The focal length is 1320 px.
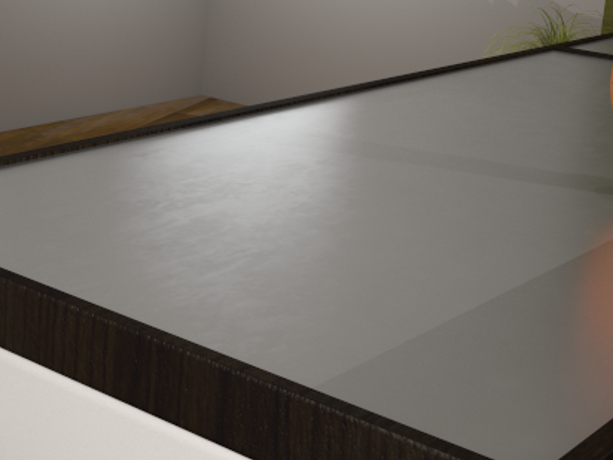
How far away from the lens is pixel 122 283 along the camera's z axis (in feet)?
3.15

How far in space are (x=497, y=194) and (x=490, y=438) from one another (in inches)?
21.5

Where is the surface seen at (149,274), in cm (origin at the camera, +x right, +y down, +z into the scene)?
(-12, 3, 98)

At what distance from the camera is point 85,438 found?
36.1 inches

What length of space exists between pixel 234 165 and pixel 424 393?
1.71ft

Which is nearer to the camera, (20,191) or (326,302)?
(326,302)

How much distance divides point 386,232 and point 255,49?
5827mm

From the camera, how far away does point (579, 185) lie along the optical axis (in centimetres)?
137

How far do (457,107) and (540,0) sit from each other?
14.6 ft

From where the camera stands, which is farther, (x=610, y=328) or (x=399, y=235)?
(x=399, y=235)

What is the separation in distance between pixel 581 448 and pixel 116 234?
0.43 metres

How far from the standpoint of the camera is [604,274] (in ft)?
3.61

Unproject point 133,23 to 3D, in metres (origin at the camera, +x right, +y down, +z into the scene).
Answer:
(-0.86, -1.03, 6.52)

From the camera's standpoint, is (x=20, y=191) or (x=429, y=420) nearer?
(x=429, y=420)

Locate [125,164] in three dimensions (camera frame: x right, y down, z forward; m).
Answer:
(-0.18, -0.06, 1.28)

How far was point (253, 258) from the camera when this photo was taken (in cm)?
105

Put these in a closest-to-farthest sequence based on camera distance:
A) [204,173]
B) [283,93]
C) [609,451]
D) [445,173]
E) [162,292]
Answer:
[609,451]
[162,292]
[204,173]
[445,173]
[283,93]

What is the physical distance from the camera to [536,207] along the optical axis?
1.27m

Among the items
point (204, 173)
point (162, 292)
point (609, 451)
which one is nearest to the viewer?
point (609, 451)

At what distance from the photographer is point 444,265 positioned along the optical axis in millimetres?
1078

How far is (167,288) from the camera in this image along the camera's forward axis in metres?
0.96

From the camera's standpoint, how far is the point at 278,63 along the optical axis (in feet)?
22.4

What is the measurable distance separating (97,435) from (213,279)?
0.49 ft
